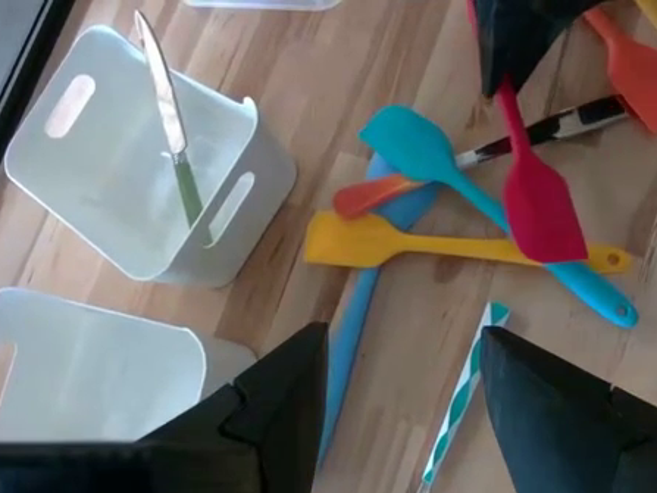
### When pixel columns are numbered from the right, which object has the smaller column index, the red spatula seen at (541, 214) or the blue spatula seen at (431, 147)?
the red spatula

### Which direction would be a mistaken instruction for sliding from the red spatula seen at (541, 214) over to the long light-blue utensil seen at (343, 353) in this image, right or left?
right

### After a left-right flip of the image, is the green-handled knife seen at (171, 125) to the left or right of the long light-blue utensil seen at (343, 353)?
right

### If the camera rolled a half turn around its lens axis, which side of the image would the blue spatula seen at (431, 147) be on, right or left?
left

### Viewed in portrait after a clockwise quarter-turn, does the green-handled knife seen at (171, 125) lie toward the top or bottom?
top

